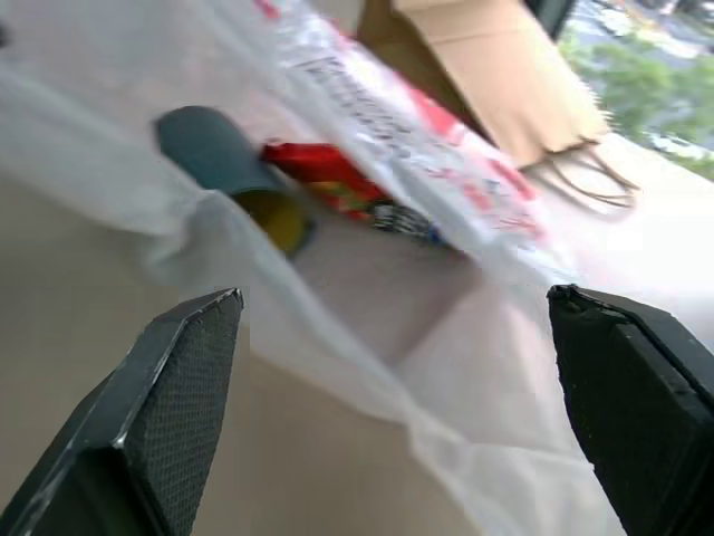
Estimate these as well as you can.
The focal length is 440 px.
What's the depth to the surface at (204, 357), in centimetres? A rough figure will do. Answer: 8 cm
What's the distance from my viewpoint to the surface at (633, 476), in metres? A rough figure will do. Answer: 0.07 m
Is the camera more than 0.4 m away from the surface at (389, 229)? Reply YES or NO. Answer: NO
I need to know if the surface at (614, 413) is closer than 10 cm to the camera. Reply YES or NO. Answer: YES
